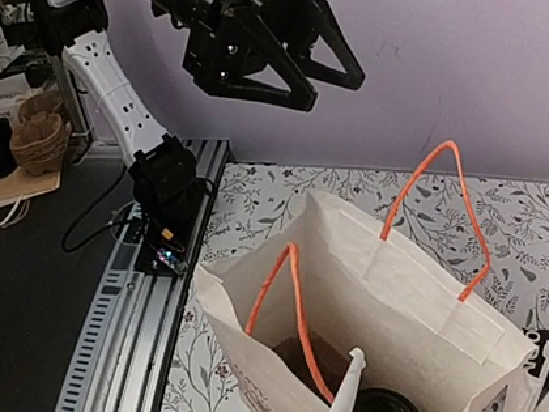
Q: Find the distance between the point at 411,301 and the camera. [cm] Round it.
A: 31
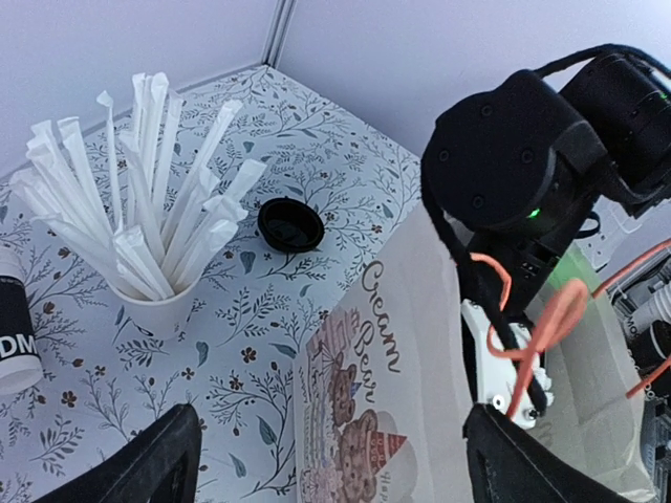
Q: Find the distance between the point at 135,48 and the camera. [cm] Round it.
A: 47
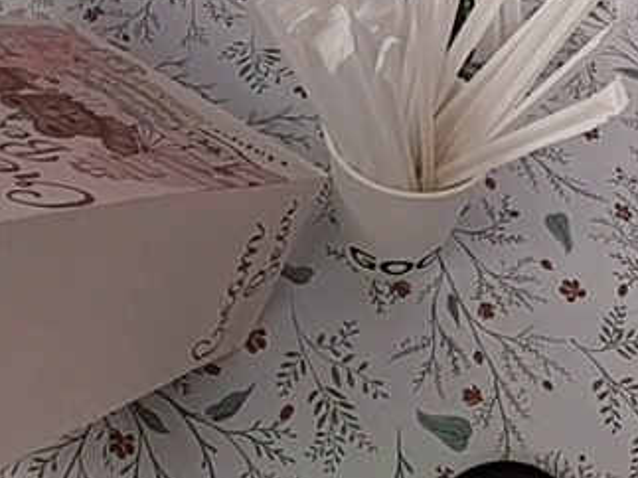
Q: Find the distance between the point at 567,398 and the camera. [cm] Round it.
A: 37
